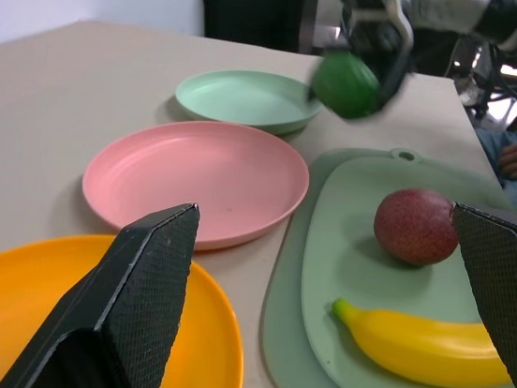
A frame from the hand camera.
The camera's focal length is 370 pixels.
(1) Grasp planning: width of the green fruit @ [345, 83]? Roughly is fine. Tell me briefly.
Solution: Best guess: 61 mm.
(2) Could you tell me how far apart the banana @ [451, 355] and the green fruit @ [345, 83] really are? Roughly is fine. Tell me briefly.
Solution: Around 216 mm, point to point.
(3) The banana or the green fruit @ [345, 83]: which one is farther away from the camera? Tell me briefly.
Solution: I think the green fruit.
